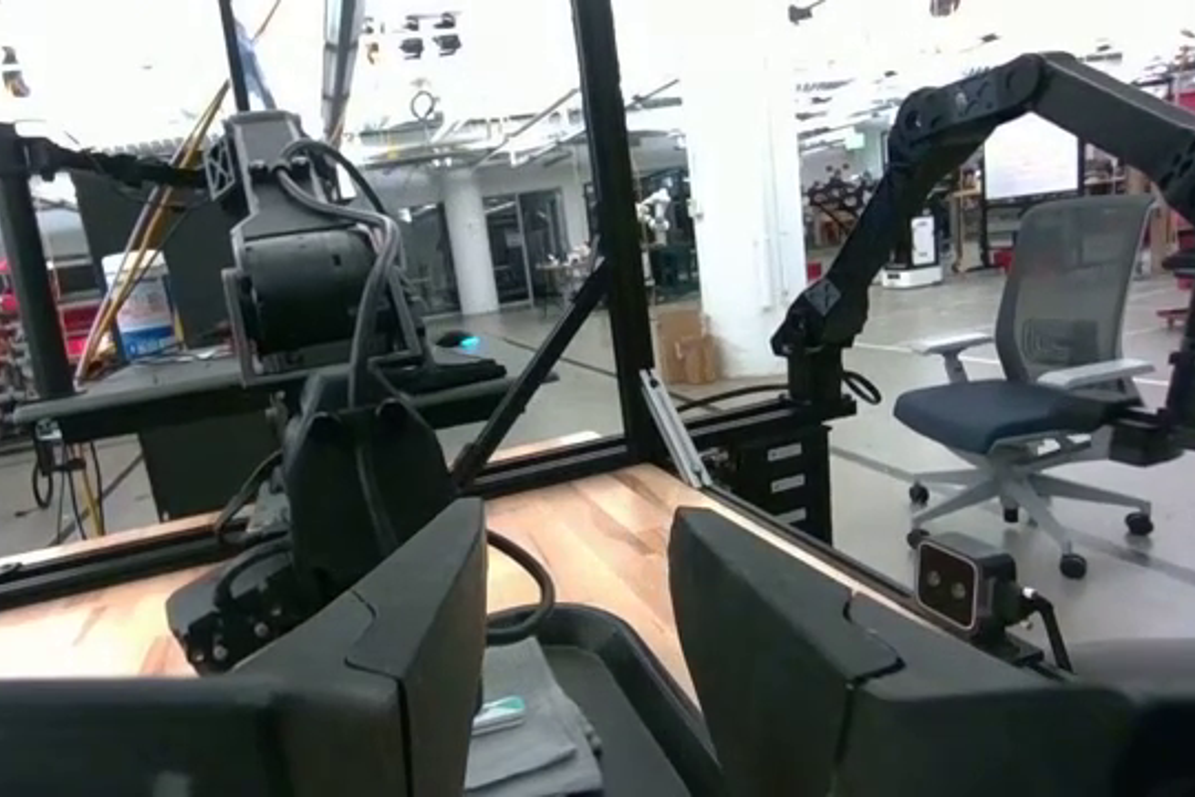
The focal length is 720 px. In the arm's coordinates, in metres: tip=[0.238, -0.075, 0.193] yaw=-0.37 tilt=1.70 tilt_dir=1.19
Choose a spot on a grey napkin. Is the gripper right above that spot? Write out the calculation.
Grey napkin: pixel (530, 760)
Going straight down, the gripper lands: below the image
Offset right in the image ≈ -0.035 m
Offset up in the image ≈ 0.220 m
Image right, in the arm's axes = (cos(yaw), sin(yaw)) = (cos(-0.37), sin(-0.37)) = (0.932, -0.362)
Image up, in the arm's axes = (-sin(yaw), cos(yaw)) = (0.362, 0.932)
Move = offset right × image right + offset up × image up = -0.035 × (0.932, -0.362) + 0.220 × (0.362, 0.932) = (0.047, 0.218) m
New position = tip + move = (0.238, -0.075) + (0.047, 0.218) = (0.285, 0.143) m
Distance to move = √(0.047² + 0.218²) = 0.223 m
Lined up (within 0.02 m)? 0.223 ≥ 0.02, so no
